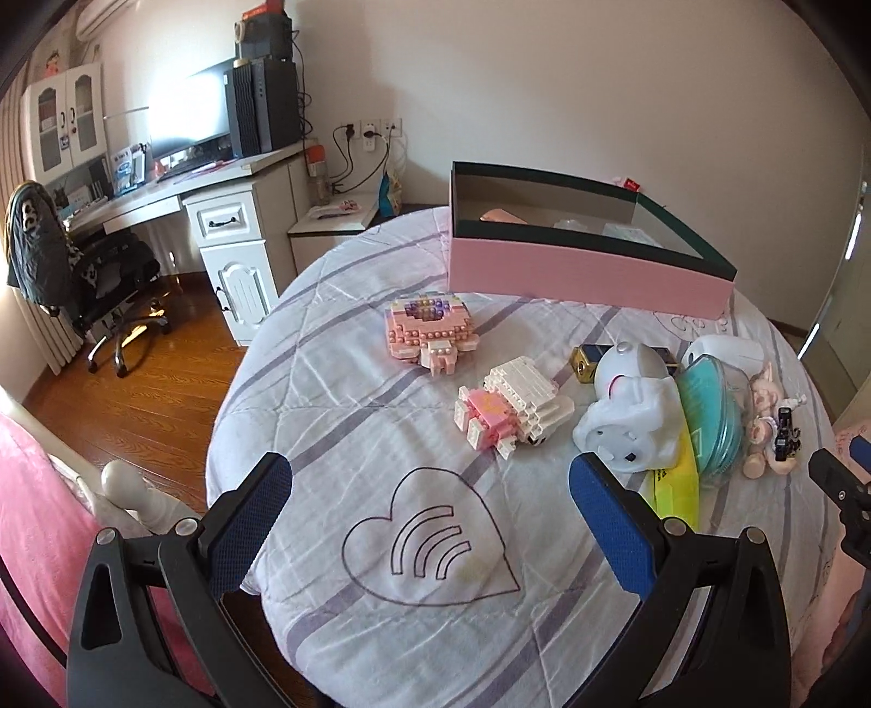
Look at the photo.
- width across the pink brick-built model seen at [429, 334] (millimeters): 51
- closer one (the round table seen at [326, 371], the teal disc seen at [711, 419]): teal disc
